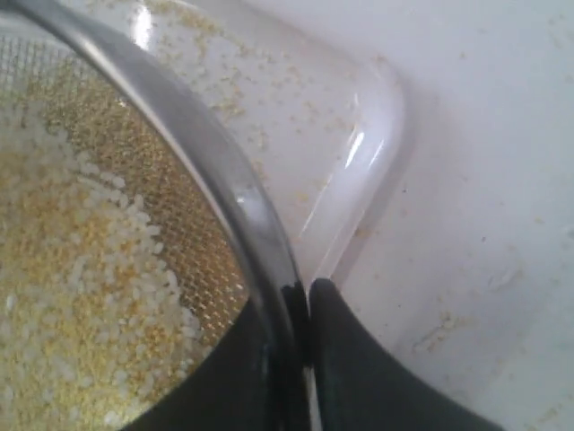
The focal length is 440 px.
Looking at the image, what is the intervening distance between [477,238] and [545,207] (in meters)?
0.026

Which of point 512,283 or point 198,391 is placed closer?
point 198,391

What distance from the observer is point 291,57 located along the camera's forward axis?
0.167m

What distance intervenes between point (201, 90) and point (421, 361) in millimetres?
139

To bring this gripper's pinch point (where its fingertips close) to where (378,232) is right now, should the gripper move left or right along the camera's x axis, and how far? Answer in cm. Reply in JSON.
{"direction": "right", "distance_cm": 3.5}

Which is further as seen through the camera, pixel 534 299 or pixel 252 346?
pixel 534 299

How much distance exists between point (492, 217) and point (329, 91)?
0.078m

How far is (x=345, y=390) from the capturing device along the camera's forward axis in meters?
0.068

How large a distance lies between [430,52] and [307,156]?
0.192ft

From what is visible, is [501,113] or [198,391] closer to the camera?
[198,391]

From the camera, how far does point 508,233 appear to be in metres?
0.169

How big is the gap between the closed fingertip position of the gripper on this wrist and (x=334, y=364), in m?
0.044

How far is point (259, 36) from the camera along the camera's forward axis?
16.8 centimetres

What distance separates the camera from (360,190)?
0.559ft

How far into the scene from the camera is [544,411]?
0.579 feet

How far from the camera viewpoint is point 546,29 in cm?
15.8

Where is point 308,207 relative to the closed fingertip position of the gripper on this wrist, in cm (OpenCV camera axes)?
(0.7, -3.0, 5.3)

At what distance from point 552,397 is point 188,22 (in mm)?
203

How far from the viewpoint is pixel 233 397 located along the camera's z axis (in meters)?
0.068

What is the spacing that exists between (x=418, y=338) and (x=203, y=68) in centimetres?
13.6

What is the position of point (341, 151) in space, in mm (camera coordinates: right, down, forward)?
(21, -18, 169)

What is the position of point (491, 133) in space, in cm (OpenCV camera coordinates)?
(7.6, -2.4, 16.5)

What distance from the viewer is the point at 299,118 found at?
0.169 m

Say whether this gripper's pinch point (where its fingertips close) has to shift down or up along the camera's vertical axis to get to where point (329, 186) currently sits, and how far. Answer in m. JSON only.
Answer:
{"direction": "up", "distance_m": 0.038}

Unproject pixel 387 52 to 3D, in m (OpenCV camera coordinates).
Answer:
(0.037, -0.053, 0.164)
